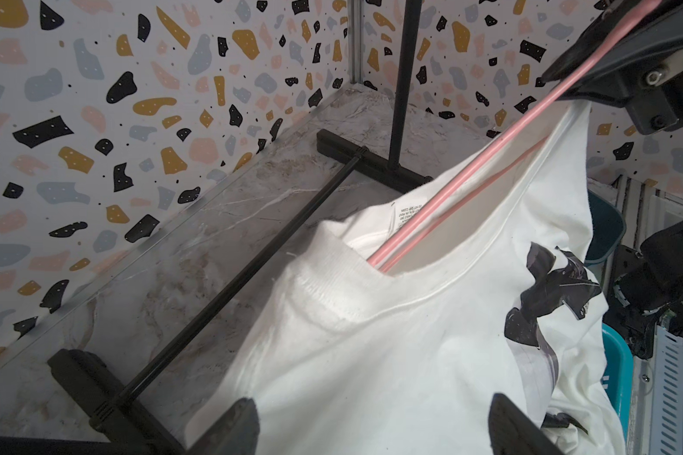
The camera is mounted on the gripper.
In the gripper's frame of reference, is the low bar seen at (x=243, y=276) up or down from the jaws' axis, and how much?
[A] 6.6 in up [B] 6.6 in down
[B]
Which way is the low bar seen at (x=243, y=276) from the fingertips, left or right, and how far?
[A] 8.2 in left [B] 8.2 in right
[A]
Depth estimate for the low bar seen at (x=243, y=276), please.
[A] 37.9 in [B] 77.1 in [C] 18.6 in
[C]
